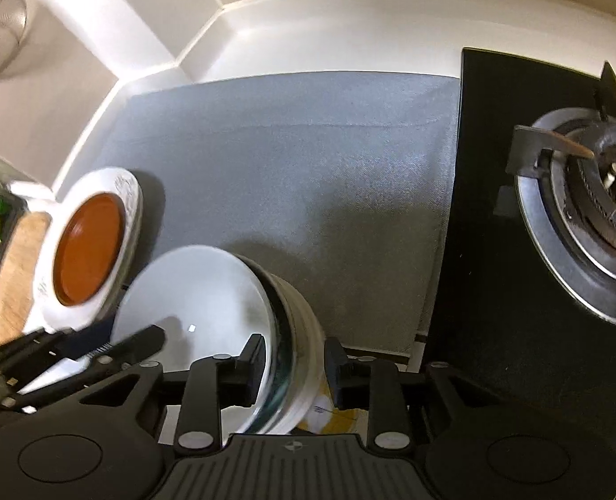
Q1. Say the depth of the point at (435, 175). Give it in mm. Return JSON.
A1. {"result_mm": 256}

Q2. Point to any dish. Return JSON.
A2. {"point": [129, 189]}

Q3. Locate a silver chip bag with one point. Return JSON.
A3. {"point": null}

